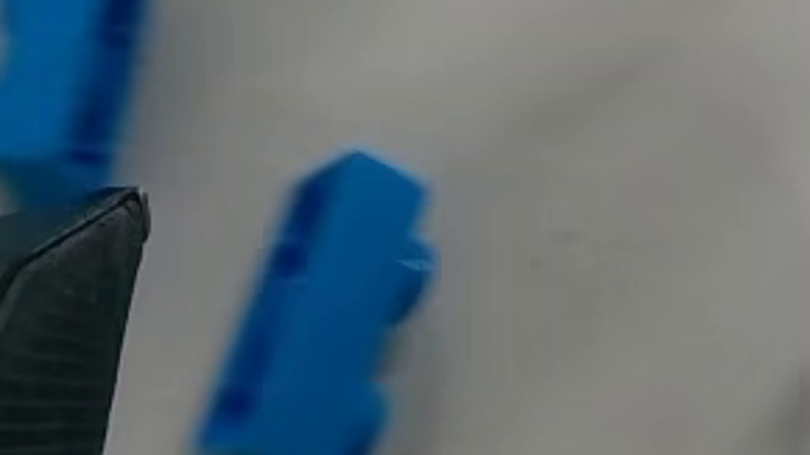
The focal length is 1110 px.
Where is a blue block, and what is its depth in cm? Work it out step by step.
Location: (294, 411)
Edge pixels: (256, 294), (381, 341)
Apparent size = sqrt((381 - 256)**2 + (341 - 294)**2) = 134 px
Physical size ~ 1.4 cm
Distance from the camera = focal length * physical size / apparent size = 1110 * 1.4 / 134 = 11.6 cm
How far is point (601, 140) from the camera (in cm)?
12.9
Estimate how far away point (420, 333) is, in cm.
12.1
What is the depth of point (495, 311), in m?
0.121
